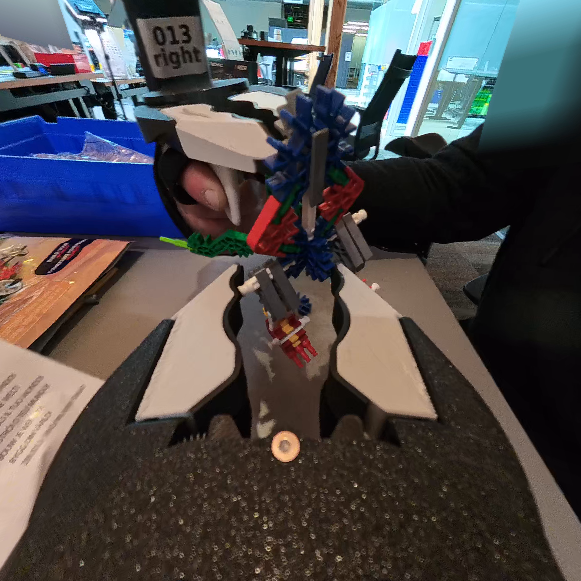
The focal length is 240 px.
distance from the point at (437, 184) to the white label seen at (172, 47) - 0.308 m.
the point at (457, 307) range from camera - 1.350 m.
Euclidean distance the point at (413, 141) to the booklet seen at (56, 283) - 0.544 m.
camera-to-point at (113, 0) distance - 2.105 m.
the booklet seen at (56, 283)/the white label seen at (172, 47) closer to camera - The white label.
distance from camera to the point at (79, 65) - 1.940 m.
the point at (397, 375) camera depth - 0.071 m.
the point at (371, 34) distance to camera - 4.609 m.
